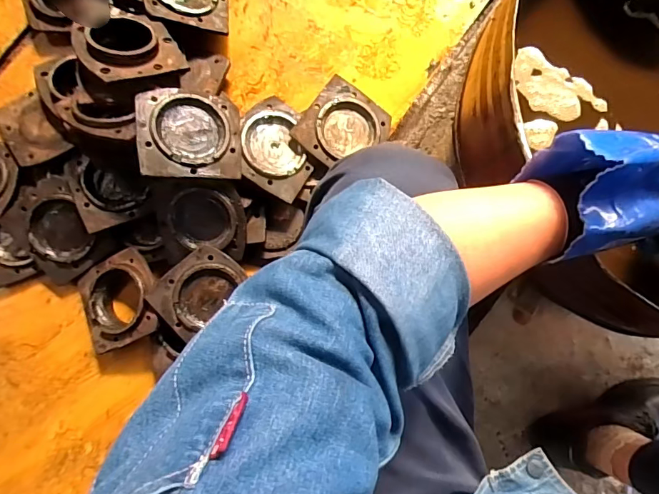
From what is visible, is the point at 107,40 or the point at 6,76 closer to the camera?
the point at 107,40

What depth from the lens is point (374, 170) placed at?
1.055 ft

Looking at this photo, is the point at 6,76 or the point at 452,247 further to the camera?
the point at 6,76

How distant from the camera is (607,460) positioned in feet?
2.124

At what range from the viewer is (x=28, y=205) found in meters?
1.032

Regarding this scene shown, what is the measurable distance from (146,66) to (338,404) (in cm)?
79.1

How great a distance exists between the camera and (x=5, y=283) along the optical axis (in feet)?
3.819

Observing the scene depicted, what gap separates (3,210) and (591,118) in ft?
4.069

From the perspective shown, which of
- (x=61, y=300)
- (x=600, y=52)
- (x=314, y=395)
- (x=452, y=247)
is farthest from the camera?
(x=61, y=300)

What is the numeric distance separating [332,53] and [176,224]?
0.461 metres

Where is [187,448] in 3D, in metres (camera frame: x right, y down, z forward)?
(-0.047, 0.068, 0.153)

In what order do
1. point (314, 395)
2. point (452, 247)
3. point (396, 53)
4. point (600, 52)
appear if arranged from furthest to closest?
point (396, 53) → point (600, 52) → point (452, 247) → point (314, 395)

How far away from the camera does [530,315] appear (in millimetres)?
794

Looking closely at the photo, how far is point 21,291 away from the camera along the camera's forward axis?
112.9cm

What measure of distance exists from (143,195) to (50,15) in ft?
1.583

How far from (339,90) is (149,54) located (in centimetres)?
34.2

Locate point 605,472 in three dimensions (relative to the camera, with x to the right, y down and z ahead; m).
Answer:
(0.419, 0.342, 0.650)

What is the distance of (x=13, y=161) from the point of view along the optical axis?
1075mm

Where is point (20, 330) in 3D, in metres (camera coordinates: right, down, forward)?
(-0.736, 0.201, 1.120)

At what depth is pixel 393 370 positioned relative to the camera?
24.5 cm

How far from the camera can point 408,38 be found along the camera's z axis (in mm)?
901

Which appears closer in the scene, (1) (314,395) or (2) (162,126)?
(1) (314,395)

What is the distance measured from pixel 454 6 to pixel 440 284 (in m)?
0.836
